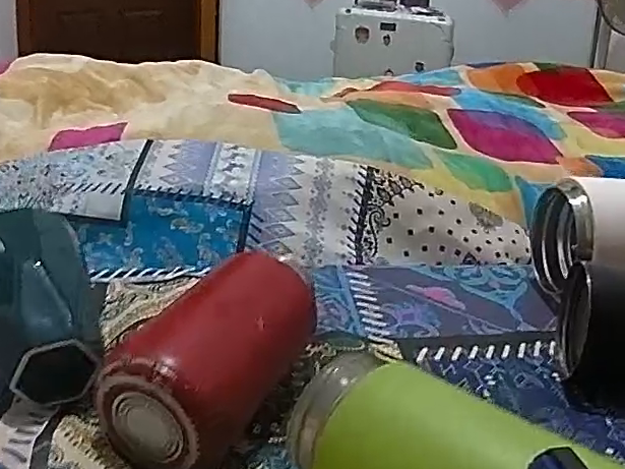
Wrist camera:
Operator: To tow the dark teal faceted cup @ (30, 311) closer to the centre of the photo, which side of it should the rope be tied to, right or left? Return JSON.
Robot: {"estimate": "right"}
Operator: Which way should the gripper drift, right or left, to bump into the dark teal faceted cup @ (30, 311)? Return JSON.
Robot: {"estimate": "left"}
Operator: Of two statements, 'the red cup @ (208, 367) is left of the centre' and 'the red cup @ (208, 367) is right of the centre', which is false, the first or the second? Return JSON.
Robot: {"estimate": "the second"}
